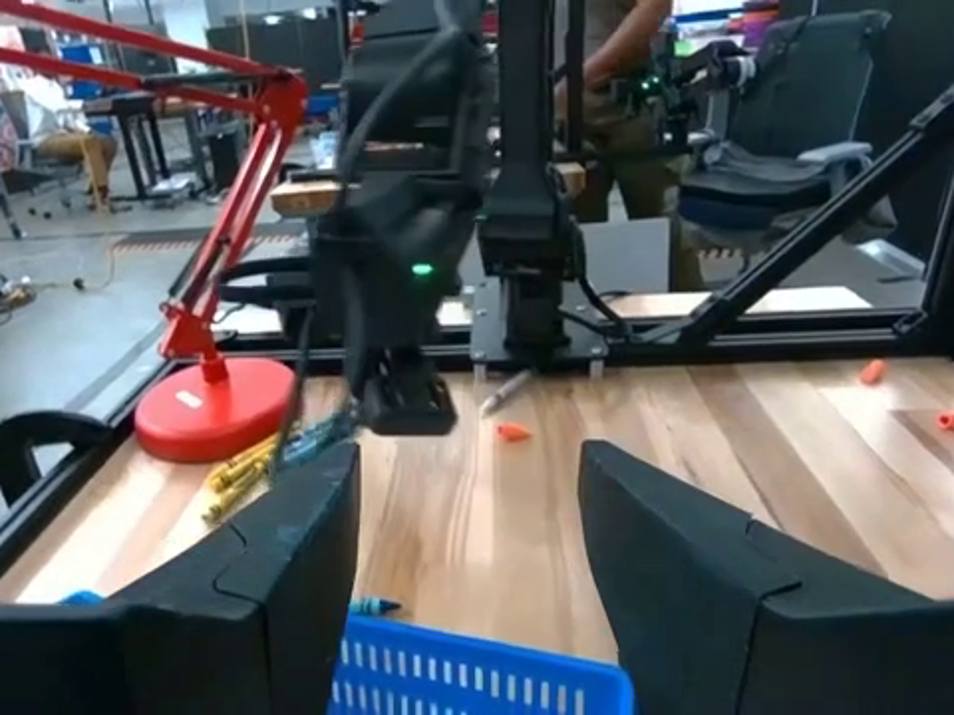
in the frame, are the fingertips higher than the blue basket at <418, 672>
yes

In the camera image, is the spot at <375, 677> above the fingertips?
no

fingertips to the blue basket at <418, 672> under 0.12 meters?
no

